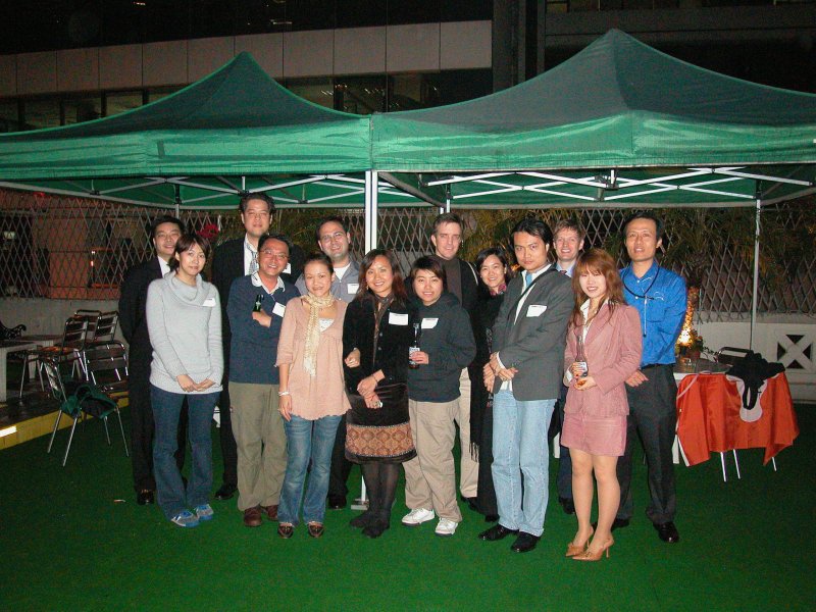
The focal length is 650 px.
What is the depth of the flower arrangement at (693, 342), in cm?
488.5
